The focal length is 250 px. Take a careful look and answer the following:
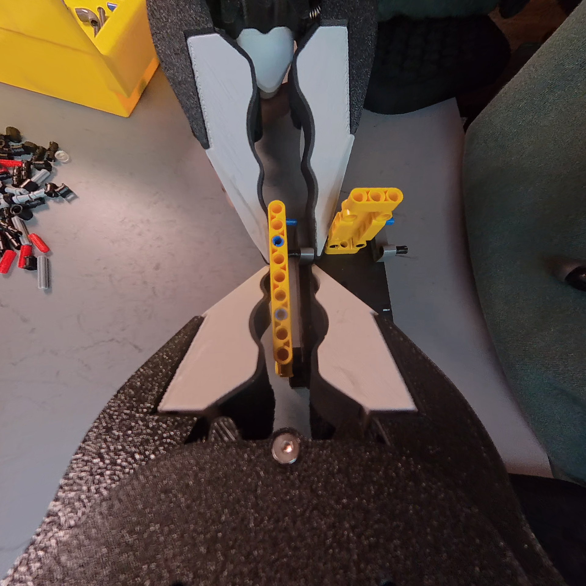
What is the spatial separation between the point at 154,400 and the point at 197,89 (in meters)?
0.125

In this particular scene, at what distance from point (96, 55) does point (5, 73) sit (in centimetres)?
10.8

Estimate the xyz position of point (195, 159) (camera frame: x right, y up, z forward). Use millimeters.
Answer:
(-79, 108, 198)

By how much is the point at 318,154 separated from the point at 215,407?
0.387 ft

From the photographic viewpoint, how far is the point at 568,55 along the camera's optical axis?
138 mm

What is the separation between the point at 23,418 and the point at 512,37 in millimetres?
518

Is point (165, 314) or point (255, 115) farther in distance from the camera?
point (165, 314)

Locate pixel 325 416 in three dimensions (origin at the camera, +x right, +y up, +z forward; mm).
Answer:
(10, -38, 76)

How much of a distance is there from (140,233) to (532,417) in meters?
0.293

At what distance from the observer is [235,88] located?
10.8 cm

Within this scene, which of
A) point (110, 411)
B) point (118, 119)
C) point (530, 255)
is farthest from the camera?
point (118, 119)

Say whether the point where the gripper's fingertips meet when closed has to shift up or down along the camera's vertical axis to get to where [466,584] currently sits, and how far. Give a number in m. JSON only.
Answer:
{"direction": "down", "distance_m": 0.058}

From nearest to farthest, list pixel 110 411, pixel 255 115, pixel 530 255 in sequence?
1. pixel 110 411
2. pixel 255 115
3. pixel 530 255

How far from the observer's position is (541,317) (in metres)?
0.142

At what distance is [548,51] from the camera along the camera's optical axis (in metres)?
0.147

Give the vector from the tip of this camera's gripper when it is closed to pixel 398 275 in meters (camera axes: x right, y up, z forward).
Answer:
(0.080, -0.001, 0.033)

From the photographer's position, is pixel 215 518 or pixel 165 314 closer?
pixel 215 518

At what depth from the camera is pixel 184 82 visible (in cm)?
10.5

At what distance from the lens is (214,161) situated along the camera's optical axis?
0.119 meters

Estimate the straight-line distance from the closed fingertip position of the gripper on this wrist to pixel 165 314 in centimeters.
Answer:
9.2

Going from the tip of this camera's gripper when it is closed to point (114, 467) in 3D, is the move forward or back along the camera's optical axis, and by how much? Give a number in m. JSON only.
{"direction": "back", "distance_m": 0.100}

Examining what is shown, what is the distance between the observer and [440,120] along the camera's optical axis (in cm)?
22.6

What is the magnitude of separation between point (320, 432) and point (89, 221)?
0.714ft

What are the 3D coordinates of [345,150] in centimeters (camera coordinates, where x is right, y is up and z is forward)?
(2.6, 7.1, 12.2)

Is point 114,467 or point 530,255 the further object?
point 530,255

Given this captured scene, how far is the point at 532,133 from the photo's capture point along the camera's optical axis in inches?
5.97

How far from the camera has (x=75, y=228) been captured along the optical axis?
0.177 m
